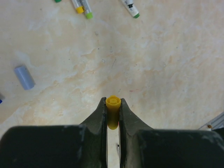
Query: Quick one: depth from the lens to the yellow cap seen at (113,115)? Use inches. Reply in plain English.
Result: The yellow cap seen at (113,115) is at a depth of 4.6 in.
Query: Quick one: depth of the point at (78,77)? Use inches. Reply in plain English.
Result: The point at (78,77) is at a depth of 8.8 in.
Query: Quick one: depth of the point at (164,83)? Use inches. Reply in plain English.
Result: The point at (164,83) is at a depth of 13.8 in.
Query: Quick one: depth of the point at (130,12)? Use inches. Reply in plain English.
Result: The point at (130,12) is at a depth of 9.7 in.
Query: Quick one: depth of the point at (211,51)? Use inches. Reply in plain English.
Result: The point at (211,51) is at a depth of 17.9 in.
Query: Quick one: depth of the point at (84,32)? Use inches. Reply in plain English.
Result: The point at (84,32) is at a depth of 8.4 in.
